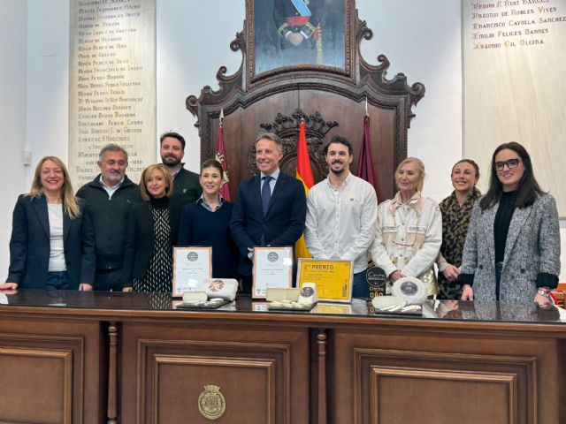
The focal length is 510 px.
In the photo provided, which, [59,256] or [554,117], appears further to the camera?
[554,117]

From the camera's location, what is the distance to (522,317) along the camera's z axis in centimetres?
175

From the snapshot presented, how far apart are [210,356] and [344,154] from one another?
1505 mm

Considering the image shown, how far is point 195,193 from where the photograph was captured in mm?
3354

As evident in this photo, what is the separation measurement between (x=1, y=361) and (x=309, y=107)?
325 cm

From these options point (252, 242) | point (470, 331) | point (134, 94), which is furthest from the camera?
point (134, 94)

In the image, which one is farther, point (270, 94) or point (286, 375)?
point (270, 94)

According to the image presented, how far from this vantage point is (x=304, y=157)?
442cm

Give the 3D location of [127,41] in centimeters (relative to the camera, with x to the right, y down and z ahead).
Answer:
(-153, -167, 502)

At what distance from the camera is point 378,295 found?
2131 mm

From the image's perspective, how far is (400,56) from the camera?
4398 mm

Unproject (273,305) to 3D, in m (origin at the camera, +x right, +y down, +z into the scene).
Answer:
(-0.04, 0.36, 1.96)

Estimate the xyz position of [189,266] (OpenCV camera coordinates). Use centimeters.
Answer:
(-42, 24, 228)

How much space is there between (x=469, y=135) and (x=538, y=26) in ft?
3.32

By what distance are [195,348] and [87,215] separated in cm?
139

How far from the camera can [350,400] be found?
6.02 ft

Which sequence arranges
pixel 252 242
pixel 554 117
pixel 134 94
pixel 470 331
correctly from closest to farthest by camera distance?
pixel 470 331 → pixel 252 242 → pixel 554 117 → pixel 134 94

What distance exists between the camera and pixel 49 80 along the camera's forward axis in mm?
5203

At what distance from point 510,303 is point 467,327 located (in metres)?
0.52

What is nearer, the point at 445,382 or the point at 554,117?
the point at 445,382

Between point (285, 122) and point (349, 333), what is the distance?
3067 mm

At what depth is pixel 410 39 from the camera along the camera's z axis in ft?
14.4

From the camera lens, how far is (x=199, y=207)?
116 inches
